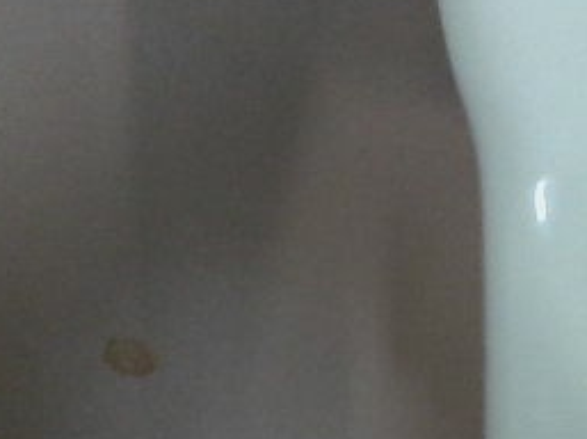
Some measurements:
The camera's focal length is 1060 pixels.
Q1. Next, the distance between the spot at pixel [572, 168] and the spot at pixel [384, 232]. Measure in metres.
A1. 0.069m

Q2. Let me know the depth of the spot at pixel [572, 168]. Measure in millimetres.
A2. 143mm

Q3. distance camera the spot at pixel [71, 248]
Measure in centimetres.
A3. 21.7cm

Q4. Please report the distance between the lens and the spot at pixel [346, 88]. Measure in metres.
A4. 0.205m

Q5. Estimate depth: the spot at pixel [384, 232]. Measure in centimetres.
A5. 20.8cm

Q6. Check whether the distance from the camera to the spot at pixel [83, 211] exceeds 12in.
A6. no

